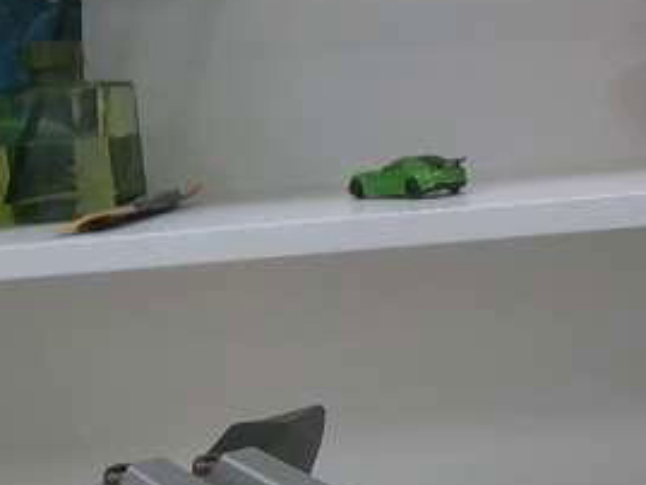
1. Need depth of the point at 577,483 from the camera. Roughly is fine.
About 75 centimeters from the camera.
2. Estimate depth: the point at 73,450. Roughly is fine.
Looks like 82 centimeters.
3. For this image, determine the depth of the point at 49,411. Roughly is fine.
Somewhere near 82 centimeters.
